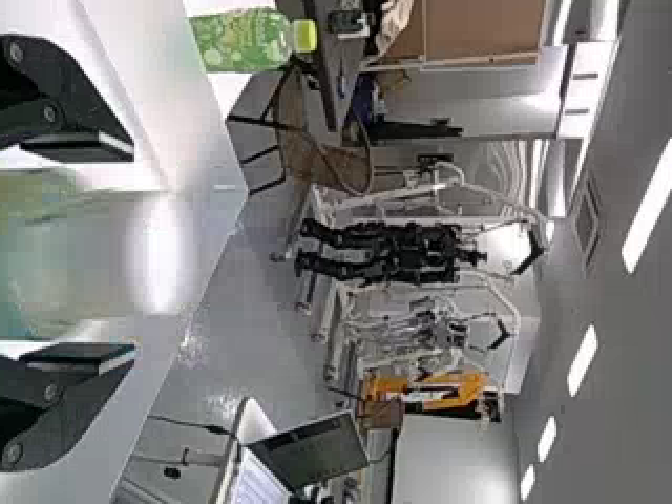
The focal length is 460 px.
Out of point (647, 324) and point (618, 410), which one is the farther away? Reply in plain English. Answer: When point (647, 324) and point (618, 410) are compared by camera distance, the farther is point (618, 410).
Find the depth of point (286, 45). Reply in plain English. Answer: Along the camera's viewing axis, point (286, 45) is 0.47 meters out.
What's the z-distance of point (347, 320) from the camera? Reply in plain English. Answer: In this image, the depth of point (347, 320) is roughly 4.88 meters.
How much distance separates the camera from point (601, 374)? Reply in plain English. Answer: Along the camera's viewing axis, point (601, 374) is 4.82 meters out.
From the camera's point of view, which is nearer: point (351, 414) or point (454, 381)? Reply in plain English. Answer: Between point (351, 414) and point (454, 381), the one more in the foreground is point (351, 414).
